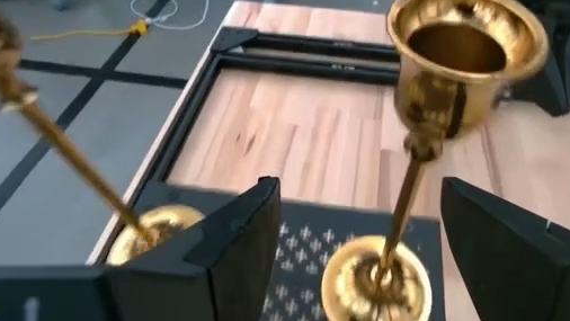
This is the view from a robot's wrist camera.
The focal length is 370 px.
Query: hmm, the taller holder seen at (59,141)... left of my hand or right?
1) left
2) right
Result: 1
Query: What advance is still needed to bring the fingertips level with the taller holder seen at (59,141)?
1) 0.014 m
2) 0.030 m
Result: 2
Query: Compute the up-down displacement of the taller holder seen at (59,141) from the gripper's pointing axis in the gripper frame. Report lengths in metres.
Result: up: 0.006 m
